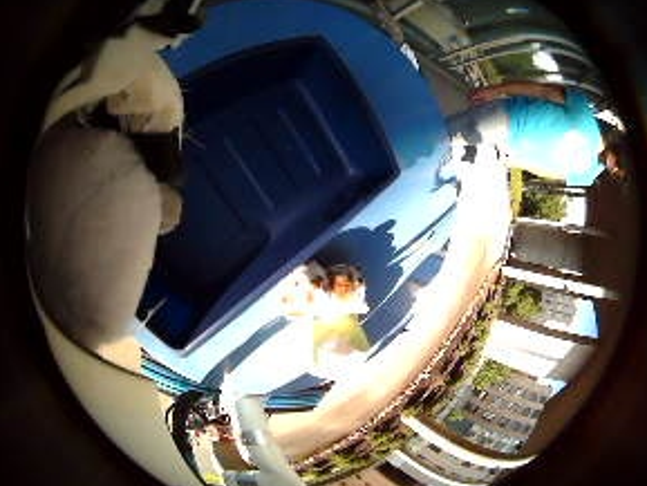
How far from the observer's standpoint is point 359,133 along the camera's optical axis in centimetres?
21.5

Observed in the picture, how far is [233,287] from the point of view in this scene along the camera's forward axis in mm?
200

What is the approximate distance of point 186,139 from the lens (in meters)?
0.164

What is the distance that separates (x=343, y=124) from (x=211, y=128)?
19.8 cm

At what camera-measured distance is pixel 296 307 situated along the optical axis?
231 mm

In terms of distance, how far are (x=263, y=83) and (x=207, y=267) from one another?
28.6cm

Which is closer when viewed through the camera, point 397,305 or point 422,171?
point 422,171

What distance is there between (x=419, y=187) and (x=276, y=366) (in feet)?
1.864

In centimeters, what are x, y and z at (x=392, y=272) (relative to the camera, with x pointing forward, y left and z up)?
(42.3, -17.9, -7.9)

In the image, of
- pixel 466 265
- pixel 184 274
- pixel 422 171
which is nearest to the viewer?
pixel 184 274

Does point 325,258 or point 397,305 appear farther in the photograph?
point 397,305

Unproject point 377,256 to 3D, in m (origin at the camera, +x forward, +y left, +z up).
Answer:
(0.381, -0.123, -0.033)

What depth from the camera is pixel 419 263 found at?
1.586 feet

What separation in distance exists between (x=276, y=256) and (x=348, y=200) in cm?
12.0

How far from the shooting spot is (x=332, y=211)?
22.5 cm

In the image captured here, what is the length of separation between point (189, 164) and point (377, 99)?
0.390 meters

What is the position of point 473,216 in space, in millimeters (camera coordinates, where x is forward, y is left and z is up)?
(2633, -3019, 440)

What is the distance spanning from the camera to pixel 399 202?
380mm

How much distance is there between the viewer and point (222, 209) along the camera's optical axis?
0.705ft

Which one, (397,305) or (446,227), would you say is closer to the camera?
(397,305)

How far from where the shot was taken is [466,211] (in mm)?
2404

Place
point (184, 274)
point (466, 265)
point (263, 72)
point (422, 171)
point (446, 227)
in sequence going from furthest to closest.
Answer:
point (466, 265) > point (446, 227) > point (422, 171) > point (184, 274) > point (263, 72)

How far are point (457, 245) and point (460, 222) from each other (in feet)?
1.271
